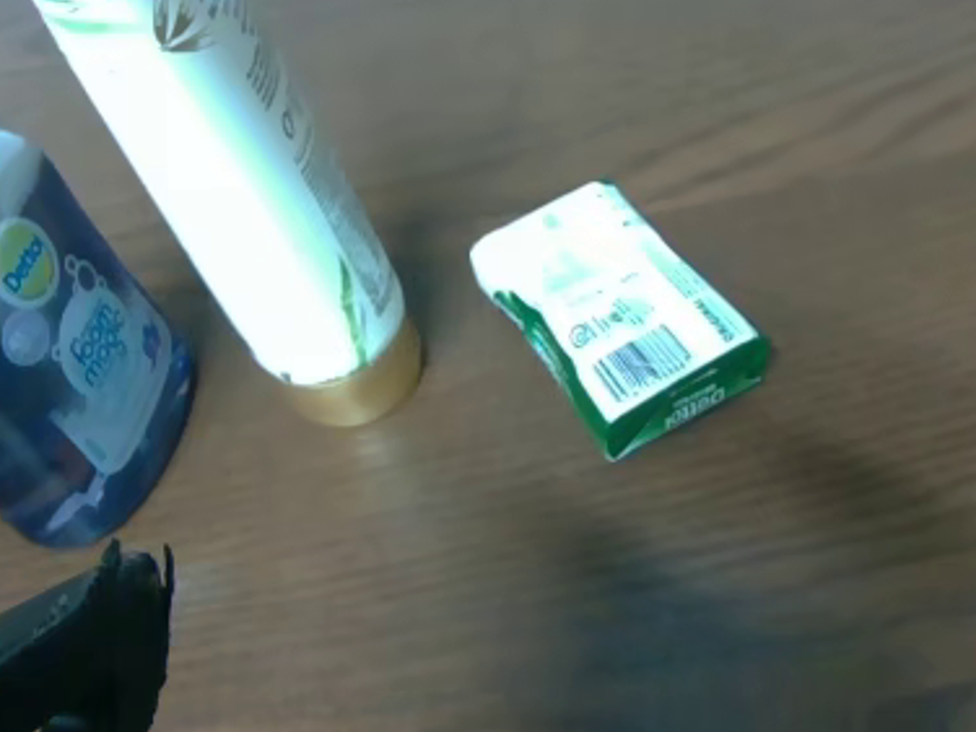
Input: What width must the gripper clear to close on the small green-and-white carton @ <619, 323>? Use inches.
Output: 2.1 inches.
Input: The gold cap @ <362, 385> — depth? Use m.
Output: 0.255 metres.
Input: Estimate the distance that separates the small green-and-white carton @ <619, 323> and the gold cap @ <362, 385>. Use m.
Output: 0.080 metres.
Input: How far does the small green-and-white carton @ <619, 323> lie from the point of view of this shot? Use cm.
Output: 24.3 centimetres.
